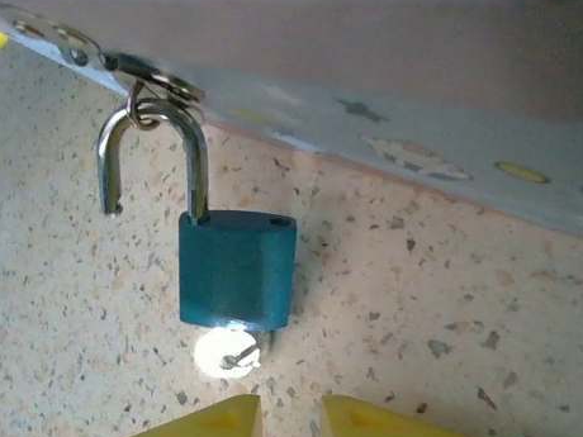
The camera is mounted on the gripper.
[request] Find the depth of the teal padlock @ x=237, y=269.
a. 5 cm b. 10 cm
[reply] b
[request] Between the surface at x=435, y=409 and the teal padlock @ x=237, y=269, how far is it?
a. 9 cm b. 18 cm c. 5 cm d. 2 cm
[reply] c
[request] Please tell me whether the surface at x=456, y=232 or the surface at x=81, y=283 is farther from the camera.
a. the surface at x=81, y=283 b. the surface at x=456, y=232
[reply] a
